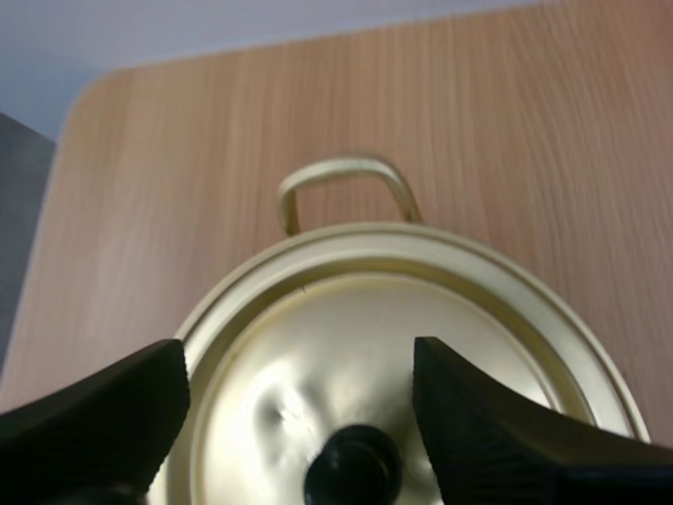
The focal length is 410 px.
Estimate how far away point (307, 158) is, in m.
0.258
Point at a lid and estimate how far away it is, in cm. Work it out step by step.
Pixel: (300, 342)
Edge pixels: (180, 332), (588, 329)
Apparent span = sqrt((588 - 180)^2 + (332 - 329)^2) = 408 px
True span ≈ 14.7 cm
Distance from the camera = focal length * true span / apparent span = 410 * 14.7 / 408 = 14.8 cm
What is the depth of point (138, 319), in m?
0.254
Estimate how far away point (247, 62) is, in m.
0.292
